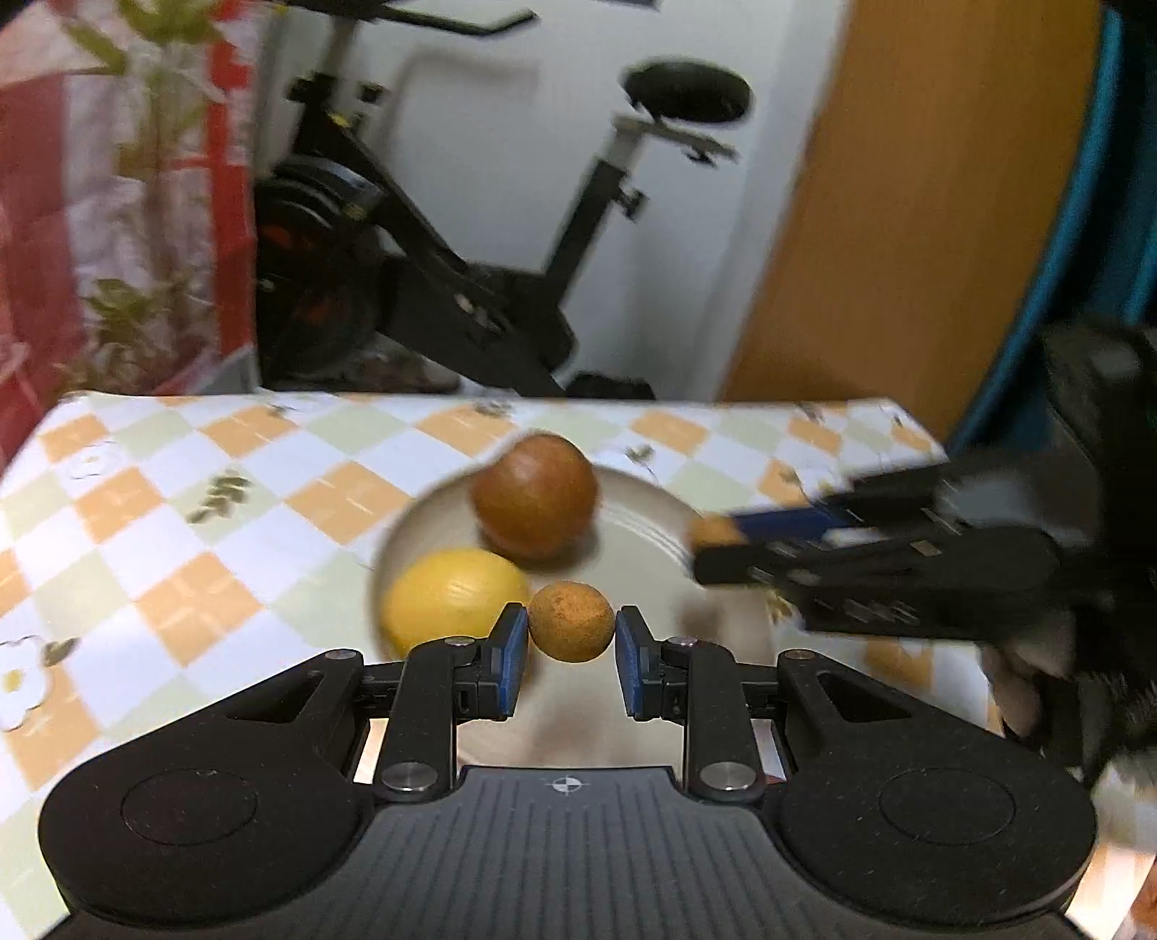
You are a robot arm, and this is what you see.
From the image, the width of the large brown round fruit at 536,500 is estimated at 62 millimeters.
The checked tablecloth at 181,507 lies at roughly 259 millimeters from the camera.
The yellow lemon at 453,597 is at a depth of 194 millimeters.
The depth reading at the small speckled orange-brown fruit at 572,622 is 148 millimeters.
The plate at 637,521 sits 312 millimeters from the camera.
